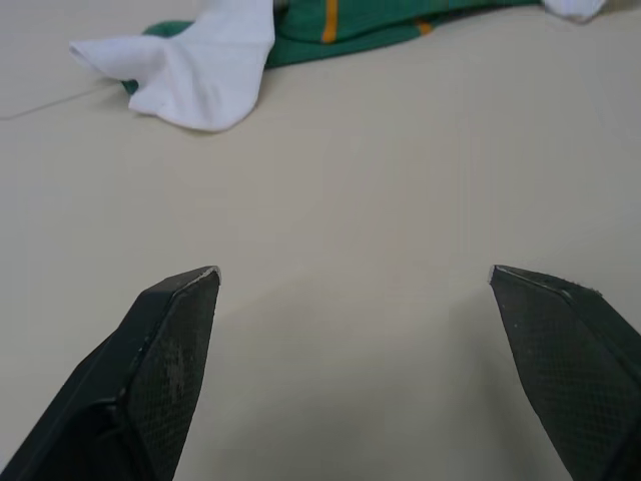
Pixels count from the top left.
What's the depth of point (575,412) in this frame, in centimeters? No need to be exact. Maybe 7cm.
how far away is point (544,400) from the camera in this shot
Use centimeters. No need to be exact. Looks like 8cm.
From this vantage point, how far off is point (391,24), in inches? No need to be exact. It's about 10in away.
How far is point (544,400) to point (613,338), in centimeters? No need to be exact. Around 2cm.
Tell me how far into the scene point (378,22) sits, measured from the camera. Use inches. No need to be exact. It's about 10in away.
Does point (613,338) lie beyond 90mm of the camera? No
